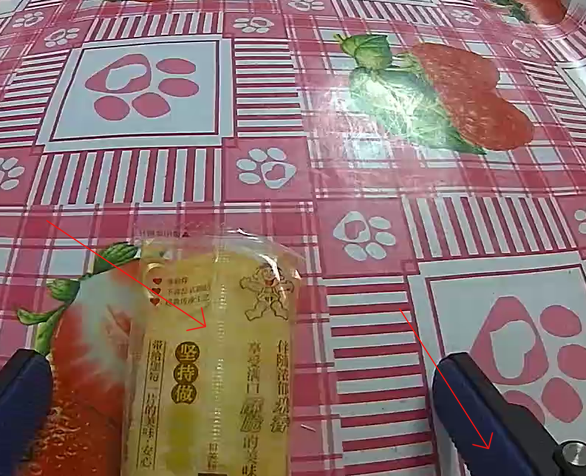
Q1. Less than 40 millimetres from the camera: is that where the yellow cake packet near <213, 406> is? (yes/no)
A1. No

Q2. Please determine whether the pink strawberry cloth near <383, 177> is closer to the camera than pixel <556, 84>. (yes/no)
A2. Yes

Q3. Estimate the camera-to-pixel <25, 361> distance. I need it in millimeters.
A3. Close to 89 millimetres.

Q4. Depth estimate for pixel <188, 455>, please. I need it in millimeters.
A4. 86 millimetres.

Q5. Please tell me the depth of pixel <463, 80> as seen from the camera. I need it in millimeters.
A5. About 190 millimetres from the camera.

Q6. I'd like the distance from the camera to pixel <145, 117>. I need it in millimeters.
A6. About 159 millimetres.

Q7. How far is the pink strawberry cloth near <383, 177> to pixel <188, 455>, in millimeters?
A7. It's about 107 millimetres.

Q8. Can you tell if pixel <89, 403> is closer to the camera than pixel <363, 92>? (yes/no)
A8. Yes

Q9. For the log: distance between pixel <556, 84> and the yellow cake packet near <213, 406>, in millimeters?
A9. I'd say 221 millimetres.

